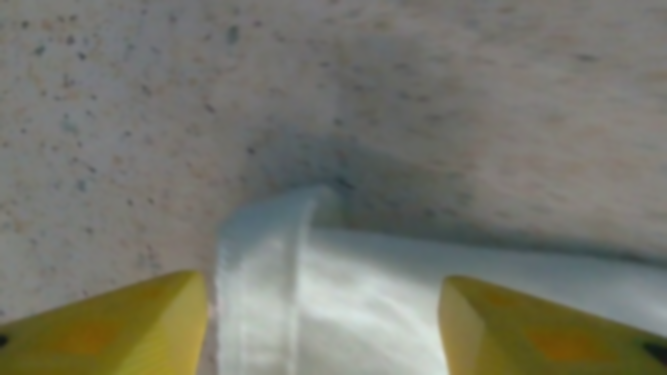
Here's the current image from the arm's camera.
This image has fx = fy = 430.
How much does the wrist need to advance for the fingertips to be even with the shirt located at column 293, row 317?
25 mm.
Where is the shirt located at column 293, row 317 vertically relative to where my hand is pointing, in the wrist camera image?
35 mm down.
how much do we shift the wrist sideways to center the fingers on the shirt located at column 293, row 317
8 mm left.
